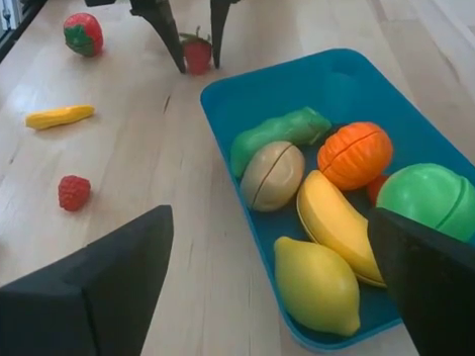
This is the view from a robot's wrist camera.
Looking down the gripper's axis, how far ahead of the tips is the curved yellow banana at [335, 224]? Answer in centimetres.
Answer: 8.6 centimetres.
how far sideways is the curved yellow banana at [335, 224] from the tool tip
Answer in centimetres.
Answer: Right by 4.7 centimetres.
How far forward until the jaws are level with the ridged orange toy at [355, 154]? Answer in centimetres.
Answer: 11.6 centimetres.
In the image from the wrist camera, what shift lines the gripper up on the shallow rectangular teal-blue plastic tupperware? Answer in centimetres.
Answer: Right by 6.0 centimetres; up by 3.1 centimetres.
